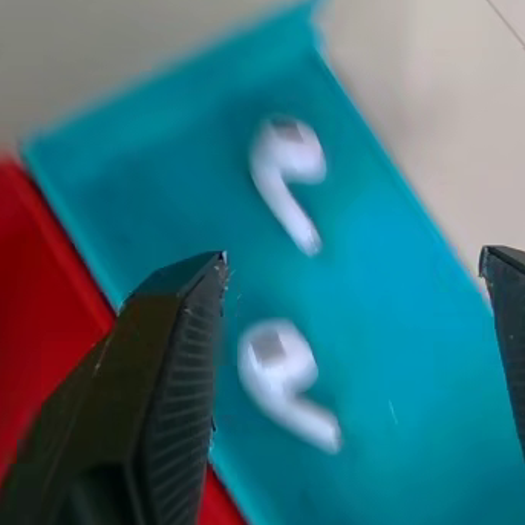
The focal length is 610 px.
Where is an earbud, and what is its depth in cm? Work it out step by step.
Location: (279, 368)
Edges: (260, 322), (303, 438)
Apparent size = sqrt((303 - 260)^2 + (438 - 322)^2) = 124 px
True size ≈ 3.3 cm
Distance = focal length * true size / apparent size = 610 * 3.3 / 124 = 16.2 cm
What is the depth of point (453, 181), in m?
0.191
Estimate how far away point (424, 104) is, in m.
0.194
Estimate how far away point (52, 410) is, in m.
0.066
